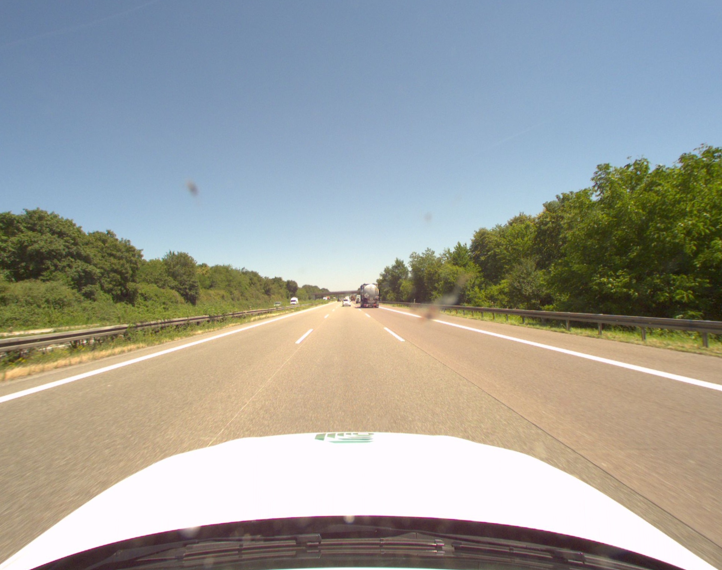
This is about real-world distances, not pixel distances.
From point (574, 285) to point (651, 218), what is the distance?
14.9ft

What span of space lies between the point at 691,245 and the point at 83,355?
22634mm

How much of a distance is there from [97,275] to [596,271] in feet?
171

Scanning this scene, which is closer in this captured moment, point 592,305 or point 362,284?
point 592,305

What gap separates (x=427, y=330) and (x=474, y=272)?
45.3 m

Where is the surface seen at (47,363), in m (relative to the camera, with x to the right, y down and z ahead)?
(-8.03, 1.97, 8.74)

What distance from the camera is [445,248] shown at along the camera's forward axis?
56.3 m

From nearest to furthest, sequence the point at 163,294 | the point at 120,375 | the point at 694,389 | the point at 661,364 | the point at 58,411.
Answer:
the point at 58,411 < the point at 694,389 < the point at 120,375 < the point at 661,364 < the point at 163,294

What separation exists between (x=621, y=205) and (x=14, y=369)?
21724 mm

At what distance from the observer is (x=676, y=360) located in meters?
8.49

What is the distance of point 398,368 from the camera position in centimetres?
784

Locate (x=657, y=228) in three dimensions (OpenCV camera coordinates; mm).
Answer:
(12298, -2317, 16101)

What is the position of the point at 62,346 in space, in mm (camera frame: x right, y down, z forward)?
(-8802, 1801, 10117)

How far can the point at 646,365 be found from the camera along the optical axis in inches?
310

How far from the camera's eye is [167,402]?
5.28 m

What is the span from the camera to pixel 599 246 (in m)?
18.8

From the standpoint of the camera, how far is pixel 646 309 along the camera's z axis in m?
16.7

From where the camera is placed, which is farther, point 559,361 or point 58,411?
point 559,361

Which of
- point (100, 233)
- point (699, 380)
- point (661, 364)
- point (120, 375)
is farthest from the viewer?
point (100, 233)

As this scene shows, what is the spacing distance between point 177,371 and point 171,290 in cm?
6511

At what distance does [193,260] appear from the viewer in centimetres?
7196

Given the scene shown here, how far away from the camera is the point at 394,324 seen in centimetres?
2063

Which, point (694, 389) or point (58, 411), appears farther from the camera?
point (694, 389)
